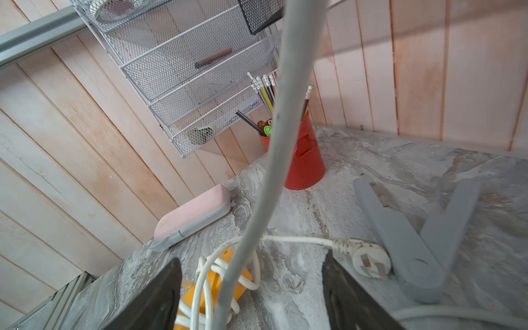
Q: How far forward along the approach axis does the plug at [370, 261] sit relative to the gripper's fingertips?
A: Roughly 0.068 m.
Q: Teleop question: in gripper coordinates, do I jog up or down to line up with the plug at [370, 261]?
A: Down.
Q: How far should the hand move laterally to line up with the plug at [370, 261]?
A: Right by 0.121 m.
